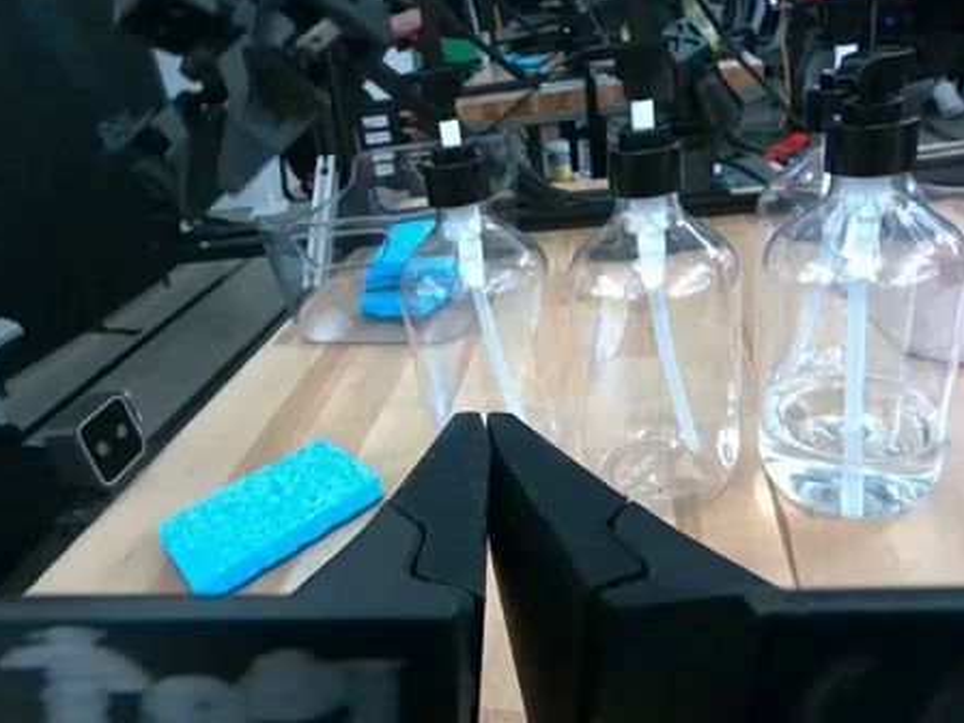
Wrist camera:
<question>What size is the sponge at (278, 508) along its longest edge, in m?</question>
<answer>~0.102 meters</answer>
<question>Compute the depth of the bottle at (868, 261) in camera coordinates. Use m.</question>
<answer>~0.258 meters</answer>
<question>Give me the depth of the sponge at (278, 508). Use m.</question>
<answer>~0.355 meters</answer>
